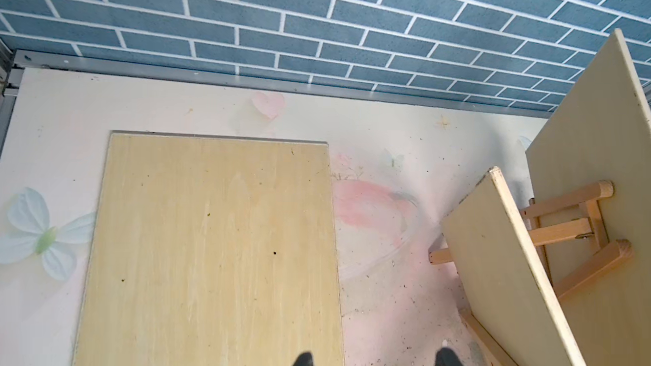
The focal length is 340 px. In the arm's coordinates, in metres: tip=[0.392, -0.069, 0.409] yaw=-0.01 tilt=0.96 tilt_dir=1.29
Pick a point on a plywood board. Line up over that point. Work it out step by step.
Plywood board: at (211, 297)
Going straight down, the gripper lands at: (264, 340)
Offset right in the image ≈ -0.070 m
Offset up in the image ≈ 0.045 m
Image right, in the arm's axes = (cos(yaw), sin(yaw)) = (cos(-0.01), sin(-0.01)) = (1.000, -0.010)
Image up, in the arm's axes = (-sin(yaw), cos(yaw)) = (0.010, 1.000)
Move = offset right * image right + offset up * image up = -0.070 * (1.000, -0.010) + 0.045 * (0.010, 1.000) = (-0.070, 0.046) m
Target = tip + move = (0.392, -0.069) + (-0.070, 0.046) = (0.322, -0.023) m
Length of the move = sqrt((-0.070)^2 + 0.046^2) = 0.084 m
Lined up before moving (within 0.02 m)? 0.084 >= 0.02, so no
